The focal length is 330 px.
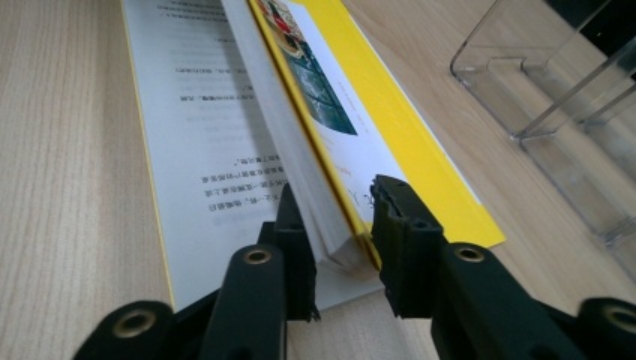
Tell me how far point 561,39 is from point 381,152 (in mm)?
261

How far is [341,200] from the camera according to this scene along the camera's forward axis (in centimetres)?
9.0

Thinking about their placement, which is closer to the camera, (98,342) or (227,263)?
(98,342)

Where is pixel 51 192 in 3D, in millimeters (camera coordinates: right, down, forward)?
(-97, 5, 118)

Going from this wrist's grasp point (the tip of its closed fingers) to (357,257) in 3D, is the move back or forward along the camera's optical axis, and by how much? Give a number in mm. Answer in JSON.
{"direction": "back", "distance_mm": 20}

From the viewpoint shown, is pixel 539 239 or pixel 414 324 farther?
pixel 539 239

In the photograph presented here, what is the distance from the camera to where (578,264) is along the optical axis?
18.2cm

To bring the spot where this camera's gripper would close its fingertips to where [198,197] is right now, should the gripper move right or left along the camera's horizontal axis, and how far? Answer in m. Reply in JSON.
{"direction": "left", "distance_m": 0.058}

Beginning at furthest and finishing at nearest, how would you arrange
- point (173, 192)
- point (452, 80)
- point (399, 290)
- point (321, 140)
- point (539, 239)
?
point (452, 80) > point (539, 239) > point (173, 192) > point (321, 140) > point (399, 290)

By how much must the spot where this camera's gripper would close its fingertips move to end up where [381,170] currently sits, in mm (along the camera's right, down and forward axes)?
(21, -11, 38)

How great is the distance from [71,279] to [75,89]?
8.9cm

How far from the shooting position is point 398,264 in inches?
3.08

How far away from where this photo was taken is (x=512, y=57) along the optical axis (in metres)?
0.293

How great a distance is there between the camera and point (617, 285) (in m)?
0.183

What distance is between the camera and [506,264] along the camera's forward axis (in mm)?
166

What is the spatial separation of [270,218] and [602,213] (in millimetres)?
225

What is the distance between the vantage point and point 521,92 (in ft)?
0.924

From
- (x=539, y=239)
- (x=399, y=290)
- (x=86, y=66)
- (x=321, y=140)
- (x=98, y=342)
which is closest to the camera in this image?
(x=98, y=342)

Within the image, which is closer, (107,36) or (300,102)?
(300,102)

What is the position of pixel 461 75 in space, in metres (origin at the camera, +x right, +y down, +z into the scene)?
(0.116, -0.084, 0.261)

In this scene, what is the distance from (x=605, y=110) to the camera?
276mm

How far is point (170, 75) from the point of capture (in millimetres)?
170

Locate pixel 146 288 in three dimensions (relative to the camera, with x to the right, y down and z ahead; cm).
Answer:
(-5.8, 3.7, 11.0)

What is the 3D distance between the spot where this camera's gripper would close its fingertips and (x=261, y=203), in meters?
0.045

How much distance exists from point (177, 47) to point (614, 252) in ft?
0.938

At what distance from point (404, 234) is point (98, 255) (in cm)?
10.3

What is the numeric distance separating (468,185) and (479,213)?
0.023 meters
